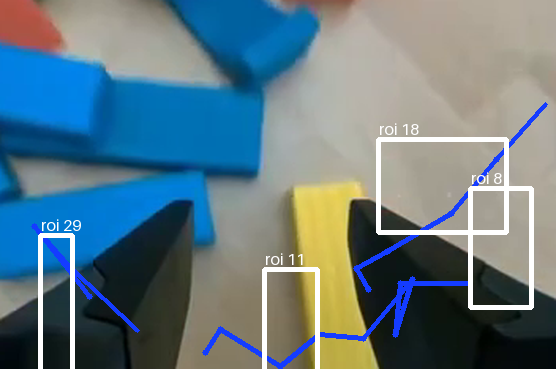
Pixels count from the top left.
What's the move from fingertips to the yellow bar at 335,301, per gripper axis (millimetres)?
Roughly 26 millimetres right, 54 millimetres down and 39 millimetres forward.

